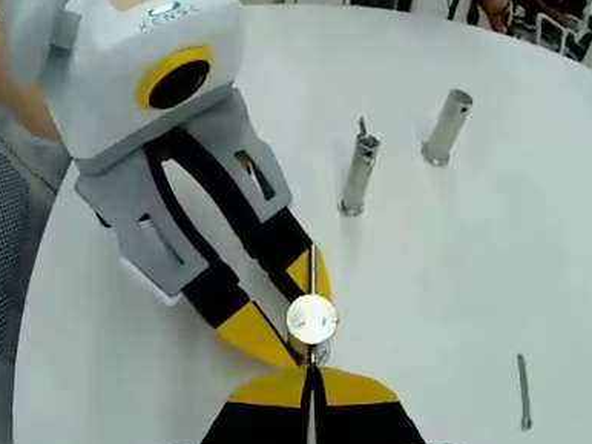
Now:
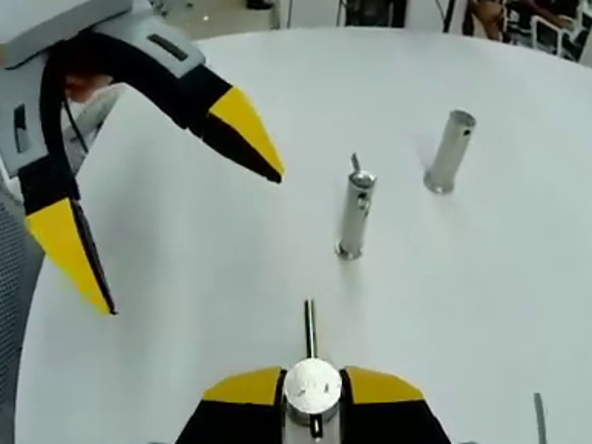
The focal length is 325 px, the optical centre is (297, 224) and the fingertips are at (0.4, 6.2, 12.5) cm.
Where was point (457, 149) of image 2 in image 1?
[454, 124]
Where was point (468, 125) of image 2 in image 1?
[465, 103]
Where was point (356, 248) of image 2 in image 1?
[357, 205]
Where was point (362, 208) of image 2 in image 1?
[367, 165]
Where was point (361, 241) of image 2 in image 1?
[362, 200]
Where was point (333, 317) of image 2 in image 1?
[334, 263]
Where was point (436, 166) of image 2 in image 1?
[433, 139]
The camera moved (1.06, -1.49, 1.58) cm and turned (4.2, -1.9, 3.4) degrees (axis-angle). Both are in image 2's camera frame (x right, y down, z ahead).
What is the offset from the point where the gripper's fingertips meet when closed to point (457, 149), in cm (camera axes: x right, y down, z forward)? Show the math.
Match in image 1: (454, 124)
Lens distortion: too large to triangulate
Estimated depth: about 20.0 cm
Right of the camera: about 11.0 cm
Down from the camera: about -5.1 cm
Offset = (right, down, depth) - fingertips = (11.0, -5.1, 20.0) - (0.4, 6.2, 12.5) = (10.6, -11.3, 7.5) cm
Would the fingertips close on that exact spot? no
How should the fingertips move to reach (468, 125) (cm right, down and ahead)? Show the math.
Match in image 1: (465, 103)
Lens distortion: too large to triangulate
Estimated depth: about 18.4 cm
Right of the camera: about 11.2 cm
Down from the camera: about -6.5 cm
Offset = (right, down, depth) - fingertips = (11.2, -6.5, 18.4) - (0.4, 6.2, 12.5) = (10.8, -12.7, 5.9) cm
Would the fingertips close on that exact spot? no
